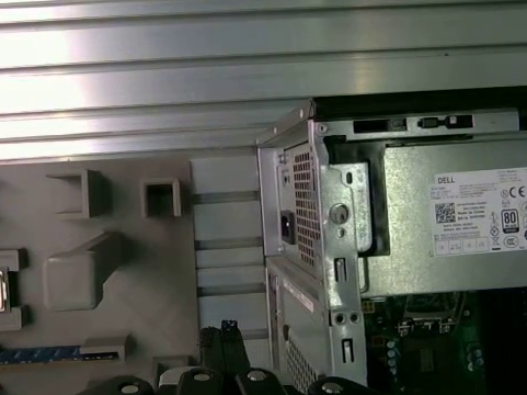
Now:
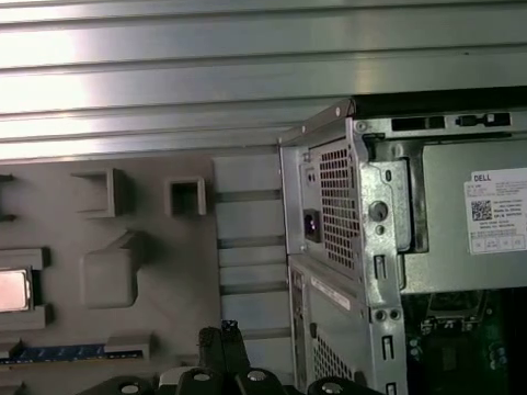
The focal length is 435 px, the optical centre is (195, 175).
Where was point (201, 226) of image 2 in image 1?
[177, 227]
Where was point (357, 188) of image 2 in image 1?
[318, 190]
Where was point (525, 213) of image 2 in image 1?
[489, 215]
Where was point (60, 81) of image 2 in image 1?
[38, 83]
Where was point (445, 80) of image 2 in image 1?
[424, 81]
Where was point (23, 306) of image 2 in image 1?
out of view
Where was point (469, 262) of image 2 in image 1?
[434, 265]
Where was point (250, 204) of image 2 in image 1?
[228, 206]
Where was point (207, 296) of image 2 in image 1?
[184, 298]
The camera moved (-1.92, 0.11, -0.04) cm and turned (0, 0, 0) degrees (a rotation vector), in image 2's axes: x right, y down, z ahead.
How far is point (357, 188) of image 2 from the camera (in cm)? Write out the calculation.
In image 1: (318, 190)
Lens distortion: small
Corrected for the turn = (318, 190) rotated by (0, 0, 0) degrees = (318, 190)
Parallax in x = 318 − 357 = -39 px
Pixels from centre = 318 − 195 = 123 px
Depth = (focal length × move right − pixels from centre × move ahead) / parallax = (435 × (-1.92) − 123 × (-0.04)) / (-39) = (-835.2 − (-4.92)) / (-39) = -830.28 / (-39) = 21.3 cm
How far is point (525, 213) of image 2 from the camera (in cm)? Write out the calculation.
In image 1: (489, 215)
Lens distortion: small
Corrected for the turn = (489, 215) rotated by (0, 0, 0) degrees = (489, 215)
Parallax in x = 489 − 525 = -36 px
Pixels from centre = 489 − 195 = 294 px
Depth = (focal length × move right − pixels from centre × move ahead) / parallax = (435 × (-1.92) − 294 × (-0.04)) / (-36) = (-835.2 − (-11.76)) / (-36) = -823.44 / (-36) = 22.9 cm
